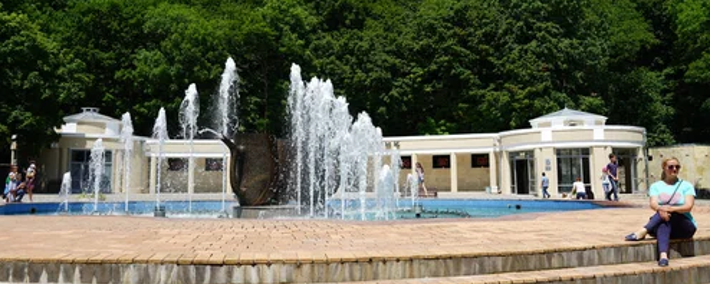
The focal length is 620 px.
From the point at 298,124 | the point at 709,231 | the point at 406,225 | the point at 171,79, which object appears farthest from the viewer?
the point at 171,79

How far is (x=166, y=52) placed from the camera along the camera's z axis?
4143cm

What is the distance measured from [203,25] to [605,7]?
28211 millimetres

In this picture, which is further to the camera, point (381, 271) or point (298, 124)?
point (298, 124)

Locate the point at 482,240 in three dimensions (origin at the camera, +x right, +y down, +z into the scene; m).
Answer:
(1.52, 1.18, 7.43)

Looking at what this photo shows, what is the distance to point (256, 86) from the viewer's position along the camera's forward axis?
141 ft

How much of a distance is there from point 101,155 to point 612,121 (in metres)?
33.4

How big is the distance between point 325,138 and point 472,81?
23.3 meters

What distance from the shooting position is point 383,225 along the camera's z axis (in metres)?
9.90

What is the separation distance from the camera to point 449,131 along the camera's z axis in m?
42.2

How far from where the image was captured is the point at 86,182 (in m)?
36.0

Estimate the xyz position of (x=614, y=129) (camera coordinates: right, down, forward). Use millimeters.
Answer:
(12740, -601, 30464)

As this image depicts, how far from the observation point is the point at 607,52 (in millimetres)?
40706

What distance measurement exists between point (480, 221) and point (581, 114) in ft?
78.7

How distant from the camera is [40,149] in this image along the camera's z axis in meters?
33.0

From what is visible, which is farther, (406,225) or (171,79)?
(171,79)

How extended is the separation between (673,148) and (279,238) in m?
33.4

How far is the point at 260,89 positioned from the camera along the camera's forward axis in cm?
4293

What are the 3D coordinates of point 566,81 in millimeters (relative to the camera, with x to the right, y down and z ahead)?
(13690, -3947, 40028)

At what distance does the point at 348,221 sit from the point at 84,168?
2947 cm

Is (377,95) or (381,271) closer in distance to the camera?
(381,271)

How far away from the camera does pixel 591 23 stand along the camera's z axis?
41.3 m

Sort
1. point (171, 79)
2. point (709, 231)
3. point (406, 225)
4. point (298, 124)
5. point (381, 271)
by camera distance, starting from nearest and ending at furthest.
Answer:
point (381, 271), point (709, 231), point (406, 225), point (298, 124), point (171, 79)
